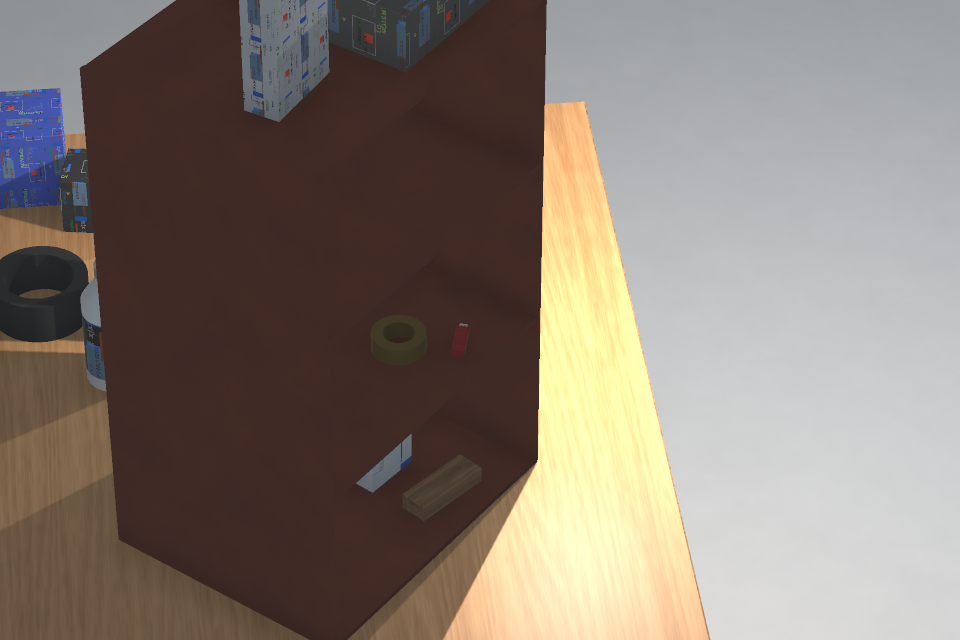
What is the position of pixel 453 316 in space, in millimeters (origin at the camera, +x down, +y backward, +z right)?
(-3, -3512, -26)

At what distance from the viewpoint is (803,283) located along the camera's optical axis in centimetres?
488.7

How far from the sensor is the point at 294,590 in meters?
3.409

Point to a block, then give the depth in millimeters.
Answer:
(441, 487), 3572 millimeters

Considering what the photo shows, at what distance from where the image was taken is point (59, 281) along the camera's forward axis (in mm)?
3844

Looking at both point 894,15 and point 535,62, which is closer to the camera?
point 535,62

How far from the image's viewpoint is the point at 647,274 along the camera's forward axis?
490.1cm

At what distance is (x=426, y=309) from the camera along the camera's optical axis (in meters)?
3.520

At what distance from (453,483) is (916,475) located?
1167mm

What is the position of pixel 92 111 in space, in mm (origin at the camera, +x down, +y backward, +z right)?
(-189, -3201, -351)

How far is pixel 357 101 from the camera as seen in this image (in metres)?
3.142

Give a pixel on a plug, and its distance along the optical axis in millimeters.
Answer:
[460,340], 3470 millimeters

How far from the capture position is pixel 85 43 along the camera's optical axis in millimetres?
5326

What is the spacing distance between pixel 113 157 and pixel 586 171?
0.926 meters

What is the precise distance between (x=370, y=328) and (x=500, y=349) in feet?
0.434

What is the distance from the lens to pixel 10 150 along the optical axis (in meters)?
3.916

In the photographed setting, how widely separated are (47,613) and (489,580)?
0.437 meters

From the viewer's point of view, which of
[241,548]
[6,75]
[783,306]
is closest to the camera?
[241,548]
